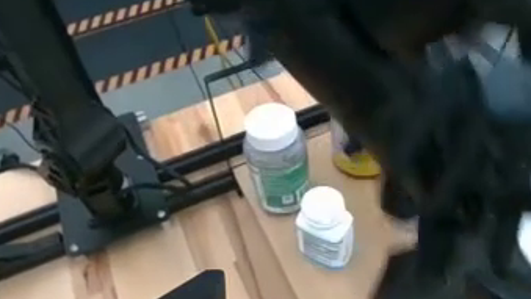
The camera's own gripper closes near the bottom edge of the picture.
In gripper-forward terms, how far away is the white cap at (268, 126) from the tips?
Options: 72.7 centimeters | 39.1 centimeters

39.1 centimeters

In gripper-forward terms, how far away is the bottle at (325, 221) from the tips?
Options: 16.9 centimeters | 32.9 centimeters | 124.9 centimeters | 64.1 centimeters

32.9 centimeters

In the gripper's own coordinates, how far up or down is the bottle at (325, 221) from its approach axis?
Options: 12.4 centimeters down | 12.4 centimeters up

12.4 centimeters down

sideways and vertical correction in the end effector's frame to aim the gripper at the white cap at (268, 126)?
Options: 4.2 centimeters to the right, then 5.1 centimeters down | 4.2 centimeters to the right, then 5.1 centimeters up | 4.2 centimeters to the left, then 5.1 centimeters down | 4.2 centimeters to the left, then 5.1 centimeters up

4.2 centimeters to the left, then 5.1 centimeters down

